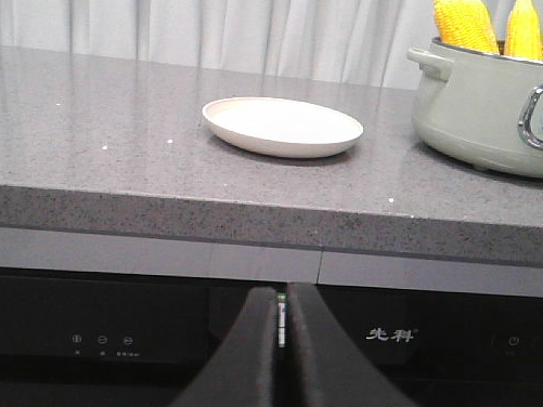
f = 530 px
Prompt: Would you say the corn @ (525, 31) lies more than 2000 millimetres from where the camera is?
Response: No

Prompt: From the camera, how far is the cream plate @ (282, 126)?
Response: Approx. 704 millimetres

Prompt: how far is the cream plate @ (282, 126) from the corn @ (525, 31) in real life
Response: Approx. 351 millimetres

Prompt: How far does the surface at (72, 350) lie from the point of view of this shot?
Response: Approx. 549 millimetres

Prompt: The surface at (99, 352) — depth?
Response: Approx. 553 millimetres

Prompt: What's the camera depth reading for the surface at (473, 191)?
Response: Approx. 577 millimetres

Prompt: Please compute the straight-line distance between the surface at (469, 249) and the surface at (423, 328).
Response: Approx. 105 millimetres

